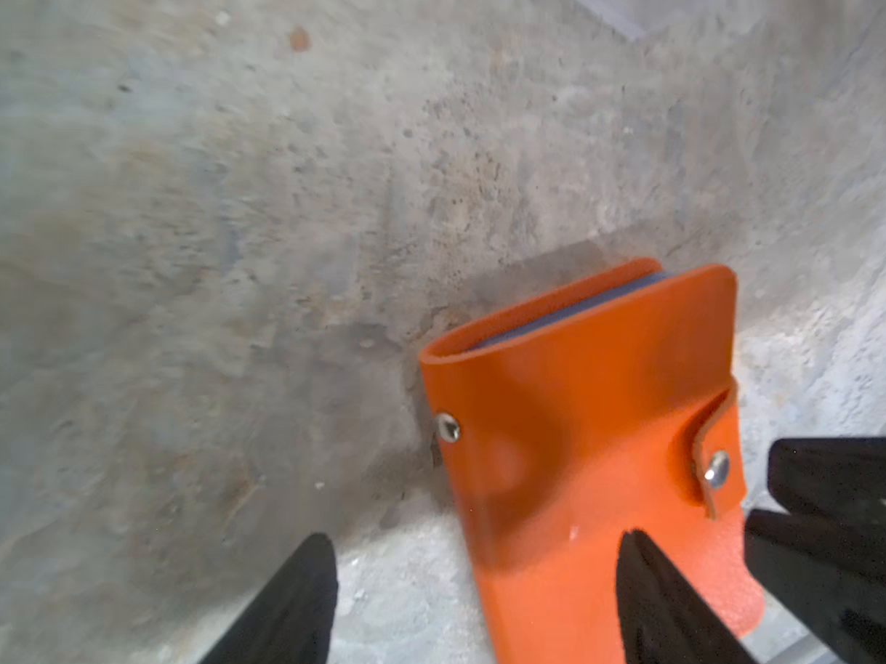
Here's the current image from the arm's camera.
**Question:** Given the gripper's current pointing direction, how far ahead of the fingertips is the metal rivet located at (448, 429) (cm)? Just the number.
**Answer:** 1.4

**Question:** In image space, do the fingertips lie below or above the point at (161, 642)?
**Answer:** above

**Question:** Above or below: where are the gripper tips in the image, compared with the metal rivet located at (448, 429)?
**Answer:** below

